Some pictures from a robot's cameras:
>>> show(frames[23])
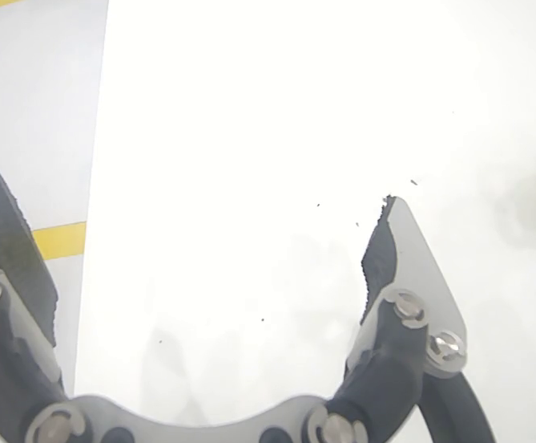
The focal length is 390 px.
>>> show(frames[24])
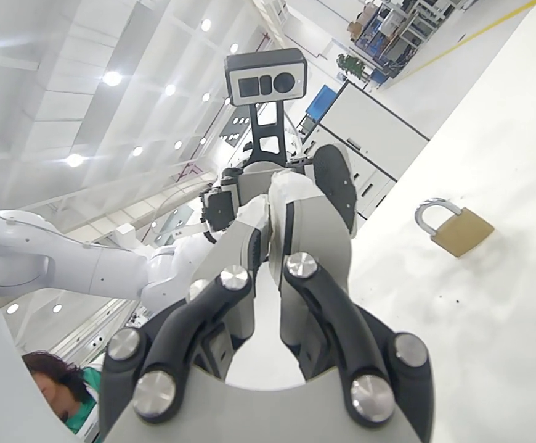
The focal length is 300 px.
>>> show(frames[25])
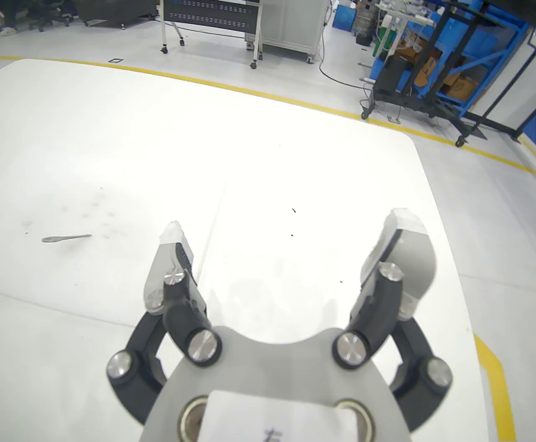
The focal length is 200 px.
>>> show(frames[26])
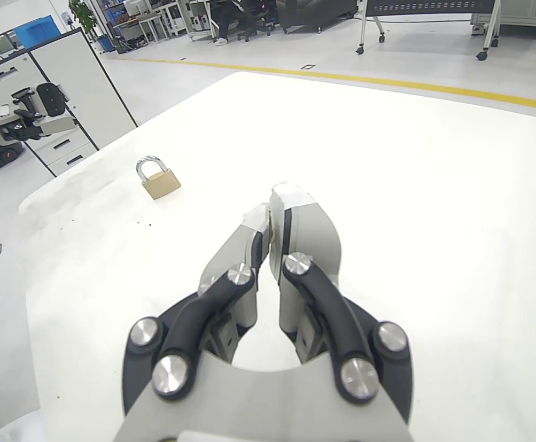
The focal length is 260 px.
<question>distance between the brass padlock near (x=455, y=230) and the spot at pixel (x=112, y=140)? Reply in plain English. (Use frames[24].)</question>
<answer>A string stretched from the brass padlock near (x=455, y=230) to the spot at pixel (x=112, y=140) would measure 5.335 m.</answer>
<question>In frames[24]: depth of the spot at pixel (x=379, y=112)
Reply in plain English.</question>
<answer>The range from the camera to the spot at pixel (x=379, y=112) is 2.634 m.</answer>
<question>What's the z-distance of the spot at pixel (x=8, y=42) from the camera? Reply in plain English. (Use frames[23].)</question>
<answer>The spot at pixel (x=8, y=42) appears at a camera distance of 1.687 m.</answer>
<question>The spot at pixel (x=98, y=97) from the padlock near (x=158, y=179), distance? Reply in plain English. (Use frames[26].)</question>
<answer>Measured point to point, the spot at pixel (x=98, y=97) and the padlock near (x=158, y=179) are 2.597 m apart.</answer>
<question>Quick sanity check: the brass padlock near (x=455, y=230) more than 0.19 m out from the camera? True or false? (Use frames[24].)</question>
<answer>True.</answer>
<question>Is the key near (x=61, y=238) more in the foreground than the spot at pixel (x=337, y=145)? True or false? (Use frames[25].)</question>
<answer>True.</answer>
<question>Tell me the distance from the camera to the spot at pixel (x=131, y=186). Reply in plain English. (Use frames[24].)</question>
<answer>The estimated depth of the spot at pixel (x=131, y=186) from the camera is 5.979 m.</answer>
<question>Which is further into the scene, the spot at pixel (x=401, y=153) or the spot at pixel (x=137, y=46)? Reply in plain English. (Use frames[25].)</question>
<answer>Of the spot at pixel (x=401, y=153) and the spot at pixel (x=137, y=46), the one farther from the camera is the spot at pixel (x=137, y=46).</answer>
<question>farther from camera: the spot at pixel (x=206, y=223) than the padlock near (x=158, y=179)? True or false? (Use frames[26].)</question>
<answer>False.</answer>
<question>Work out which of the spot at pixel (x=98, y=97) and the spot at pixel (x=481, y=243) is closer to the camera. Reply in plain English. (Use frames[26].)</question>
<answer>In the depth comparison of the spot at pixel (x=98, y=97) and the spot at pixel (x=481, y=243), the closer one is the spot at pixel (x=481, y=243).</answer>
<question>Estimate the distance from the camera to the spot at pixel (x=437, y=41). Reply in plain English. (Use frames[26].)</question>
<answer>The camera sees the spot at pixel (x=437, y=41) at a depth of 2.420 m.</answer>
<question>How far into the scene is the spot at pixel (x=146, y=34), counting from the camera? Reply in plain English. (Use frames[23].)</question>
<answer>Relative to the camera, the spot at pixel (x=146, y=34) sits at a depth of 0.357 m.</answer>
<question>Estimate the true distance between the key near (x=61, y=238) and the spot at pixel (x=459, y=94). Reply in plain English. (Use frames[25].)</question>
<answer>A straight line from the key near (x=61, y=238) to the spot at pixel (x=459, y=94) would be 3.328 m long.</answer>
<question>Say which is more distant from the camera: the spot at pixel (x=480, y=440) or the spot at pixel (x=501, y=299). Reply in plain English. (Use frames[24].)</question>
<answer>Of the pair the spot at pixel (x=480, y=440) and the spot at pixel (x=501, y=299), the one farther out is the spot at pixel (x=501, y=299).</answer>
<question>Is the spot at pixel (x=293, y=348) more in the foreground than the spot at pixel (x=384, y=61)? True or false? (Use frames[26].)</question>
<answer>True.</answer>
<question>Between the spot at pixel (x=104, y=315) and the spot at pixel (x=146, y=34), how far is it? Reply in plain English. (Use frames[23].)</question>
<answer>The estimated distance from the spot at pixel (x=104, y=315) to the spot at pixel (x=146, y=34) is 0.277 m.</answer>
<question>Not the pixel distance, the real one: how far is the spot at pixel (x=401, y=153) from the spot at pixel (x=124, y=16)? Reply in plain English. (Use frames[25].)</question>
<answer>Taking depth into account, the spot at pixel (x=401, y=153) and the spot at pixel (x=124, y=16) are 5.021 m apart.</answer>
